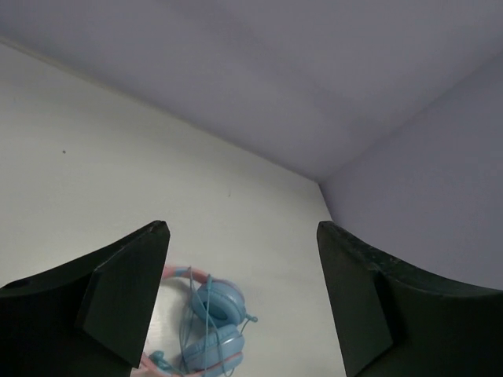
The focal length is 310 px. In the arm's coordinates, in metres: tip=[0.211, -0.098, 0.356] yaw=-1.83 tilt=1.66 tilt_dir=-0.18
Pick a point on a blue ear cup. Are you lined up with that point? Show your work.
Blue ear cup: pixel (228, 310)
Going straight down, the gripper lands: below the image
Gap right in the image ≈ 0.190 m
Gap up in the image ≈ 0.115 m
Image right, in the arm's axes = (cos(yaw), sin(yaw)) = (cos(-1.83), sin(-1.83)) = (-0.256, -0.967)
Image up, in the arm's axes = (-sin(yaw), cos(yaw)) = (0.967, -0.256)
Move = gap right × image right + gap up × image up = 0.190 × (-0.256, -0.967) + 0.115 × (0.967, -0.256) = (0.063, -0.213) m
New position = tip + move = (0.211, -0.098) + (0.063, -0.213) = (0.274, -0.311) m
Length of the move = √(0.063² + (-0.213)²) = 0.222 m
Lined up (within 0.02 m)? 0.222 ≥ 0.02, so no
